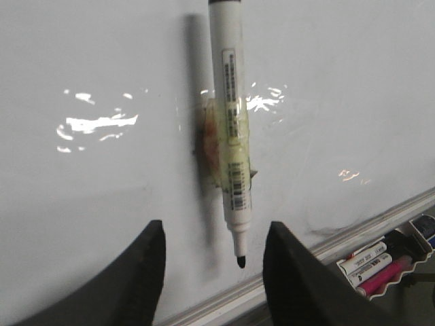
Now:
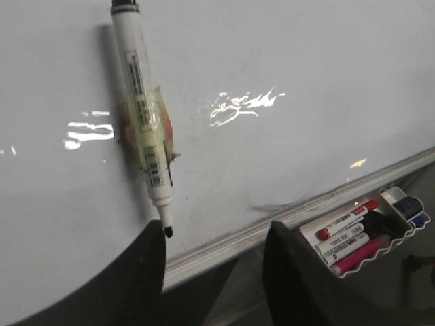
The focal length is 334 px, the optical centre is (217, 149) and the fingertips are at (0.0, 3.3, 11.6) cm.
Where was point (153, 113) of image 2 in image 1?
[243, 123]
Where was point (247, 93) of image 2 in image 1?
[317, 102]
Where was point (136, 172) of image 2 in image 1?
[207, 189]
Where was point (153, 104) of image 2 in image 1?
[245, 113]
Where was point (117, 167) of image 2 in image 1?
[190, 182]
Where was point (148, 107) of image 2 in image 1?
[239, 117]
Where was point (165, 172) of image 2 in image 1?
[248, 193]
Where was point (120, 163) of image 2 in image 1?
[193, 177]
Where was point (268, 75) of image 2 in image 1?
[337, 84]
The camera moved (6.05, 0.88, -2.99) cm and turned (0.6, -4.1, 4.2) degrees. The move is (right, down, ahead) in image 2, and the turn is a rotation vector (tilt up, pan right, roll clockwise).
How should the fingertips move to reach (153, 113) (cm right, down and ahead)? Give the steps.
Match in image 1: (243, 123)
Lens distortion: small
Without the rotation = (243, 123) rotated by (-0.6, 4.1, -4.2) degrees = (265, 124)
Shift in x = 265 - 153 = 112 px
Pixels from centre = 265 - 217 = 48 px
Depth = (focal length × move right - pixels from centre × move ahead) / shift = (334 × 6.05 - 48 × (-2.99)) / 112 = (2020.7 - (-143.52)) / 112 = 2164.22 / 112 = 19.3 cm
Right of the camera = (x - centre x) × depth / focal length = (153 - 217) × 19.3 / 334 = -3.7 cm
Down from the camera = (y - centre y) × depth / focal length = (113 - 149) × 19.3 / 334 = -2.1 cm
Offset = (right, down, depth) - fingertips = (-3.7, -2.1, 19.3) - (0.0, 3.3, 11.6) = (-3.7, -5.4, 7.7) cm
Between the fingers? no
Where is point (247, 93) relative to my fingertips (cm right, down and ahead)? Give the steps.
Match in image 1: (317, 102)
Lens distortion: small
Without the rotation = (317, 102) rotated by (-0.6, 4.1, -4.2) degrees = (340, 96)
Shift in x = 340 - 247 = 93 px
Pixels from centre = 340 - 217 = 123 px
Depth = (focal length × move right - pixels from centre × move ahead) / shift = (334 × 6.05 - 123 × (-2.99)) / 93 = (2020.7 - (-367.77)) / 93 = 2388.47 / 93 = 25.7 cm
Right of the camera = (x - centre x) × depth / focal length = (247 - 217) × 25.7 / 334 = 2.3 cm
Down from the camera = (y - centre y) × depth / focal length = (93 - 149) × 25.7 / 334 = -4.3 cm
Offset = (right, down, depth) - fingertips = (2.3, -4.3, 25.7) - (0.0, 3.3, 11.6) = (2.3, -7.6, 14.1) cm
Between the fingers? no
